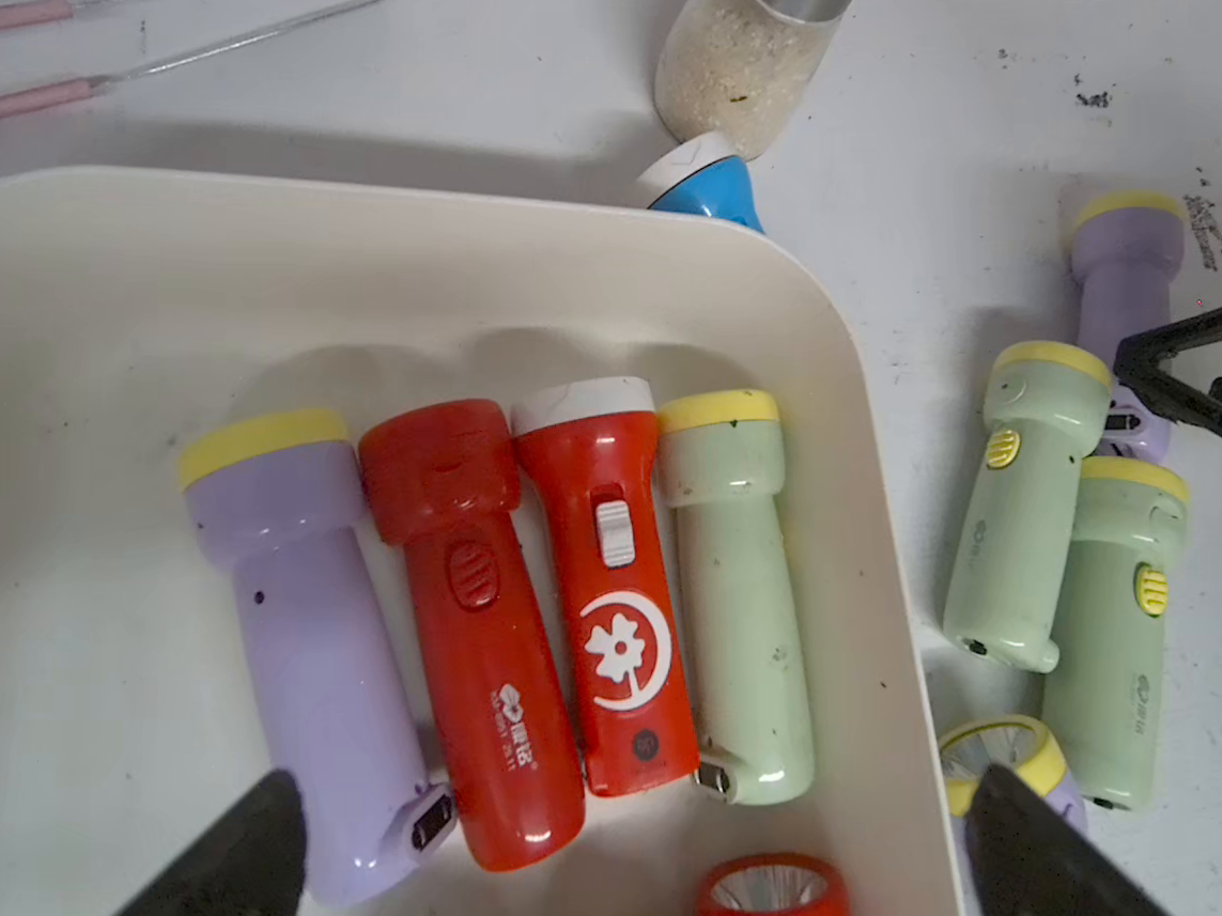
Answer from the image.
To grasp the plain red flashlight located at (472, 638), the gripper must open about 3 centimeters.
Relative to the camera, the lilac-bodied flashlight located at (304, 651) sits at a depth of 19 centimeters.
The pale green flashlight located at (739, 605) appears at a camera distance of 23 centimeters.
